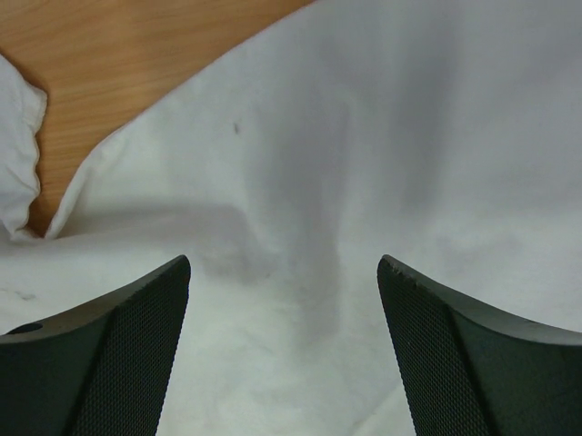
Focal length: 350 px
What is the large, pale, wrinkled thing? A piece of cloth
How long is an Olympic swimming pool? 50 metres
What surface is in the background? A brown wooden surface
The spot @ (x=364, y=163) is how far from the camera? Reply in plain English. In this image, the depth of the spot @ (x=364, y=163) is roughly 17.2cm.
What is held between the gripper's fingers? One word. Nothing
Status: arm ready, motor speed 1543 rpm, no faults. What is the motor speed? The motor speed is 1543 rpm.
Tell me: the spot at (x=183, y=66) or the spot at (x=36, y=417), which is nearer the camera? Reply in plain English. Depth-wise, of the spot at (x=183, y=66) and the spot at (x=36, y=417), the nearer is the spot at (x=36, y=417).
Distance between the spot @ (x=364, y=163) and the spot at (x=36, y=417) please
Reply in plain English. The direct distance between the spot @ (x=364, y=163) and the spot at (x=36, y=417) works out to 15.0cm.
